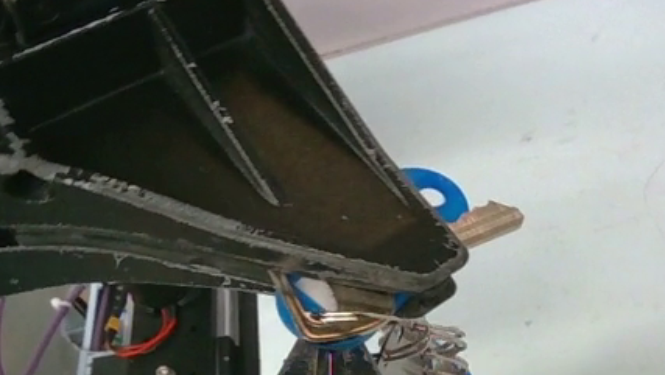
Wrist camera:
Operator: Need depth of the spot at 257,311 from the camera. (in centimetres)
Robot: 52.0 cm
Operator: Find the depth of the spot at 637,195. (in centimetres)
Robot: 49.3 cm
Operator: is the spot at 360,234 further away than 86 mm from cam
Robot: yes
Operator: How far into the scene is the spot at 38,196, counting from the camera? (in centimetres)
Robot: 12.5 cm
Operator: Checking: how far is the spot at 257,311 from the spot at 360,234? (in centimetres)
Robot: 41.0 cm
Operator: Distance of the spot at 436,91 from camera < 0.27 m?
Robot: no
